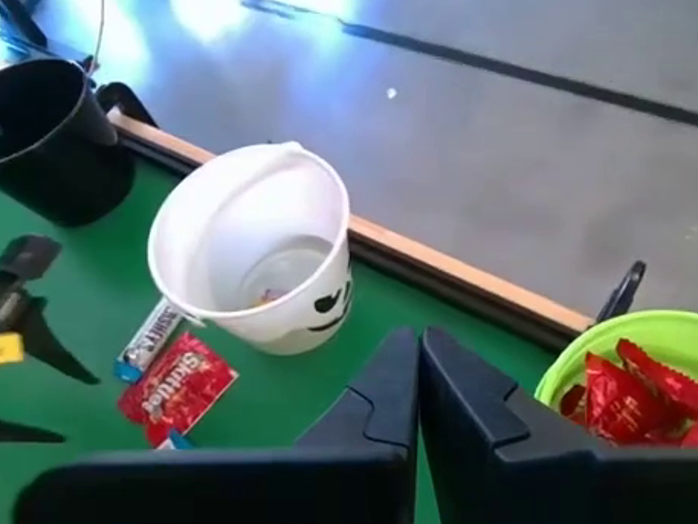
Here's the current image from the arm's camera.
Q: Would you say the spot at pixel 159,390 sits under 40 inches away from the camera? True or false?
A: True
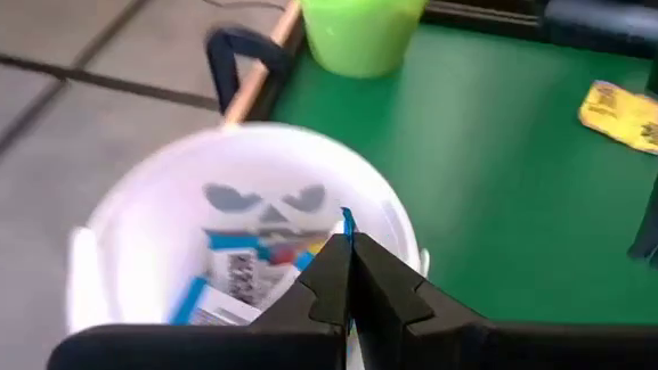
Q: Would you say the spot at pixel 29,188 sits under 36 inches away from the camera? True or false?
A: False
